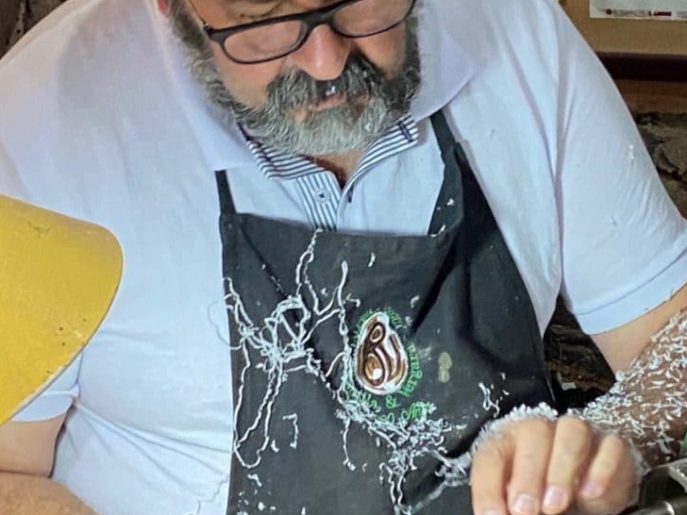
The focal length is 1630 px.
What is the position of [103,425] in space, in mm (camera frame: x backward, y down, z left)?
(-1376, 141, 201)

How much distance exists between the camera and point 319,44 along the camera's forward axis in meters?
1.27

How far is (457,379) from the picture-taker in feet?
4.47

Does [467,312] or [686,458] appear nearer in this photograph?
[686,458]

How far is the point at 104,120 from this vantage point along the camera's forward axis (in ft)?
4.49

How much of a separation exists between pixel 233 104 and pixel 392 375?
26 centimetres

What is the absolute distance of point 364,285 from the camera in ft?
4.43

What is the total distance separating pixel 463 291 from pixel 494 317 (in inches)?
1.7

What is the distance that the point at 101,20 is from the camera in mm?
1405

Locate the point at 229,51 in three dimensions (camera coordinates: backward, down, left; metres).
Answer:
(-1.29, -0.16, 0.09)

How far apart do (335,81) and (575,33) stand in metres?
0.34

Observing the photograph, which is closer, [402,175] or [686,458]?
[686,458]

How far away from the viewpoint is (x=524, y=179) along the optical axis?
4.80 feet

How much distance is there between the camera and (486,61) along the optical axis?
4.83 feet

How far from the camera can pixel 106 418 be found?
4.51 ft

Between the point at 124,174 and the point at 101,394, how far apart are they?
18 centimetres

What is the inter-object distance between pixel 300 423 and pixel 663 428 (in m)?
0.30

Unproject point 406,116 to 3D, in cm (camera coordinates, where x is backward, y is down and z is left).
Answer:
(-139, -12, -5)

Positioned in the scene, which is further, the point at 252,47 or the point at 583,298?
the point at 583,298

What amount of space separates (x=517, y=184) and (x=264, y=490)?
0.36 meters

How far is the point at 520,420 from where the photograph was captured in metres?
1.26
